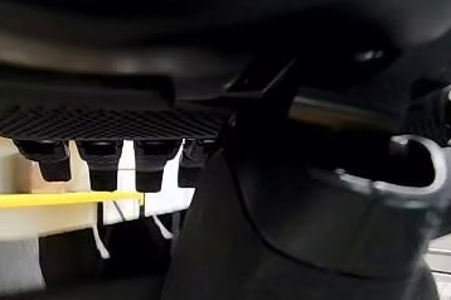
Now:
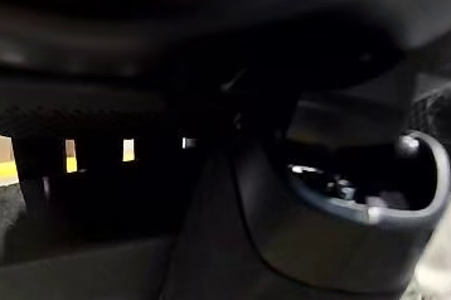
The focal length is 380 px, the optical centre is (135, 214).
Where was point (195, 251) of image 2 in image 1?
on the gripper
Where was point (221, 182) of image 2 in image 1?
on the gripper
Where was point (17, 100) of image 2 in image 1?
on the gripper
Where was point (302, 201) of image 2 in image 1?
on the gripper
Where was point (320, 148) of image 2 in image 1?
on the gripper
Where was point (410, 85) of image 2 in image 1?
on the gripper
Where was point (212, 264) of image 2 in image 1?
on the gripper
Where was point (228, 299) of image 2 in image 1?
on the gripper
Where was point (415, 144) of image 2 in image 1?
on the gripper
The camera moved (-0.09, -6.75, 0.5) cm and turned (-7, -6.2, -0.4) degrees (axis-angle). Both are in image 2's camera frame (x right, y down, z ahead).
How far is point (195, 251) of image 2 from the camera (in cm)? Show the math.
Match in image 1: it moves with the camera, so can't triangulate
Depth ≈ 7.0 cm
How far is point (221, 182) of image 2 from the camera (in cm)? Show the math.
Match in image 1: it moves with the camera, so can't triangulate
Depth ≈ 6.4 cm
